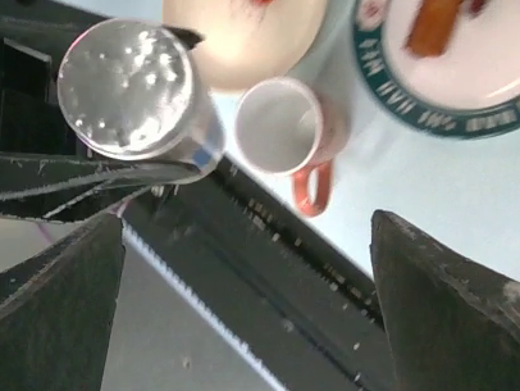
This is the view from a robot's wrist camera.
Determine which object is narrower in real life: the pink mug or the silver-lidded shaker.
the silver-lidded shaker
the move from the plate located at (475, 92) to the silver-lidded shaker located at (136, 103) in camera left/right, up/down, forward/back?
23.8 centimetres to the left, 3.2 centimetres down, 24.6 centimetres back
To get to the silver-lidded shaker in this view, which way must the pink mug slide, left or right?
left
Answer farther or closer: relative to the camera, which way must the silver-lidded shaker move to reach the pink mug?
farther
